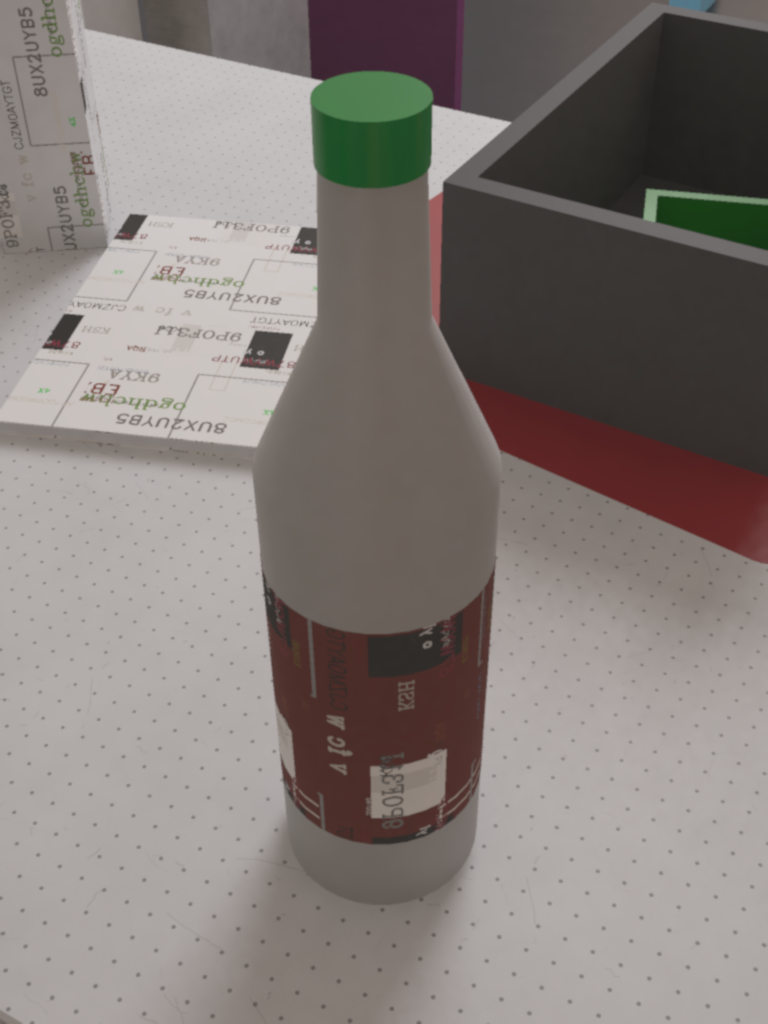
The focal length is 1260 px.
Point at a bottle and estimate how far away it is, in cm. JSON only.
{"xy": [377, 526], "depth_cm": 35.3}
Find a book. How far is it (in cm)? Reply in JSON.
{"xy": [175, 339], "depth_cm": 75.1}
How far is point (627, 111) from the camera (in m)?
0.844
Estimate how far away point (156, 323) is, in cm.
76.4
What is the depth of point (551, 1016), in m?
0.445
